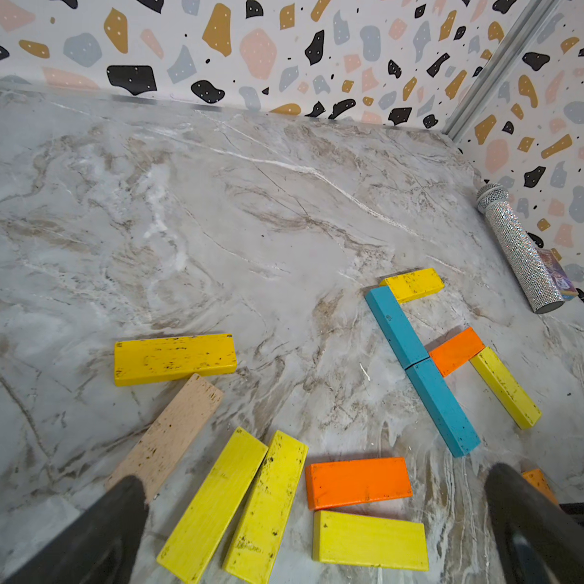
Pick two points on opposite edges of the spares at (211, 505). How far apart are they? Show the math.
Physical size ≈ 2.9 cm
Edges: (195, 495), (233, 518)
Apparent size = √((233 - 195)² + (518 - 495)²) = 44 px
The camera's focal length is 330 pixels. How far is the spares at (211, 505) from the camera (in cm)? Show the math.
Distance = focal length · physical size / apparent size = 330 · 2.9 / 44 = 21.8 cm
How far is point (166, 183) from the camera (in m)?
0.360
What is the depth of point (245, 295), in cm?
32.6
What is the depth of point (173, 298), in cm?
29.9
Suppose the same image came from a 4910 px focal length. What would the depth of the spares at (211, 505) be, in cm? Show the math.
Distance = focal length · physical size / apparent size = 4910 · 2.9 / 44 = 323.6 cm
